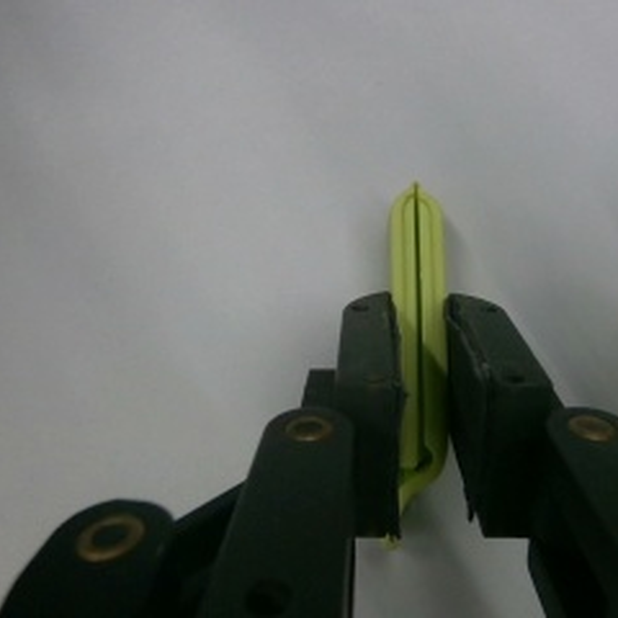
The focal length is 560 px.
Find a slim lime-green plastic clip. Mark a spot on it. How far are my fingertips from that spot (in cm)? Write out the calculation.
Where the fingertips would meet: pixel (416, 340), depth: about 11.2 cm
Slim lime-green plastic clip: pixel (415, 212), depth: about 9.1 cm
Ahead = object depth - fingertip depth = 9.1 - 11.2 = -2.1 cm
Right of the fingertips: about -0.2 cm
Down from the fingertips: about -2.2 cm
Distance = sqrt(ahead^2 + right^2 + down^2) = sqrt((-2.1)^2 + (-0.2)^2 + (-2.2)^2) = 3.0 cm
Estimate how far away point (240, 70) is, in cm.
13.0
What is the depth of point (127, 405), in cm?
11.2
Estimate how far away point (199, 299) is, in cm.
11.7
